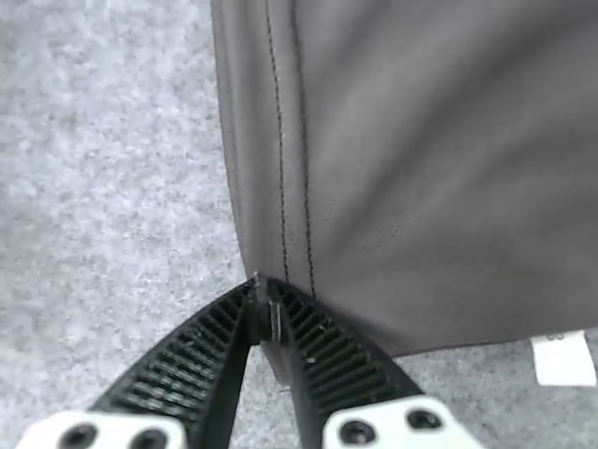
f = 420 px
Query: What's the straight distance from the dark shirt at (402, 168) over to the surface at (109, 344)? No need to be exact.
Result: Approx. 10 centimetres
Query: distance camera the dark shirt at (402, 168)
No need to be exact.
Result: Approx. 11 centimetres
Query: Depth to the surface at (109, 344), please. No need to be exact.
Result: Approx. 13 centimetres
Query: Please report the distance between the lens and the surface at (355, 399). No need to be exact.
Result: Approx. 8 centimetres
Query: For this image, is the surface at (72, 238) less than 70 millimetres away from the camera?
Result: No
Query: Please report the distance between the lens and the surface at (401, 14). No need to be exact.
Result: Approx. 10 centimetres
